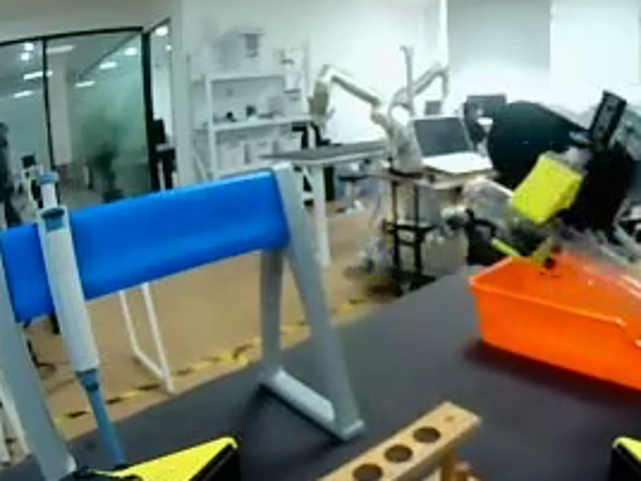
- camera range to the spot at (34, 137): 496.5 centimetres
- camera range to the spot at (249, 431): 52.3 centimetres
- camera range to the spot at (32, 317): 34.5 centimetres
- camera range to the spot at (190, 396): 60.5 centimetres
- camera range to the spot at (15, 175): 274.8 centimetres
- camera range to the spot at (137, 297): 328.7 centimetres
